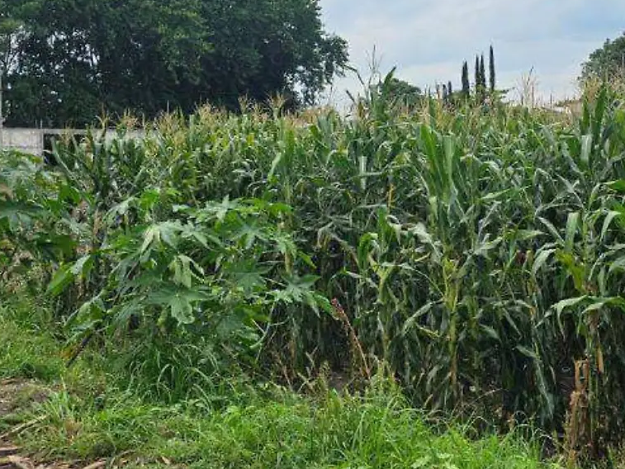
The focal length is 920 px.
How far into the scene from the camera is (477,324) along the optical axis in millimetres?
4759

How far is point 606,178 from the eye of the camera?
14.4ft

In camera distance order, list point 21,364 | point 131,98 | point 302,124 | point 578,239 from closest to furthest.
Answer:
point 578,239
point 21,364
point 302,124
point 131,98

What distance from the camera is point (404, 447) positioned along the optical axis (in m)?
3.59

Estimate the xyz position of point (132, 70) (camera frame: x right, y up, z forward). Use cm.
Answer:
(-740, 692, 4007)

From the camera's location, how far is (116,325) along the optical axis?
5030 mm

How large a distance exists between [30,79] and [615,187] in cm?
3641

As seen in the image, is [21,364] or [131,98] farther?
[131,98]

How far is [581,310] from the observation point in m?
4.08

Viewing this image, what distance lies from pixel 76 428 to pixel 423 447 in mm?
1601

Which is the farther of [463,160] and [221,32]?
[221,32]

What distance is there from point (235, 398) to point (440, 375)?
1.09 m

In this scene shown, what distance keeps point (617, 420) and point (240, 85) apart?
4039cm

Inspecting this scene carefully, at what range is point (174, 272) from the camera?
4863mm

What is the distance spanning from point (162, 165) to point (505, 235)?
3.94 meters

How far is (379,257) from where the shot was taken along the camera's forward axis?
17.1ft

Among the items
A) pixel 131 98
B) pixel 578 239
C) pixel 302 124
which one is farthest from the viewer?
pixel 131 98

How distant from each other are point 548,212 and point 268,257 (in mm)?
2160

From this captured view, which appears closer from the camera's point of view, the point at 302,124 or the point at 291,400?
the point at 291,400

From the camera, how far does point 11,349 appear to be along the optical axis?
584cm

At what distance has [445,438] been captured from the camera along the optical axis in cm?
374

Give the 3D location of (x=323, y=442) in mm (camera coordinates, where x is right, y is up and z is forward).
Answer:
(55, -808, 3736)

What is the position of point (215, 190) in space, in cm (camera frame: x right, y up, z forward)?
(-76, 36, 764)
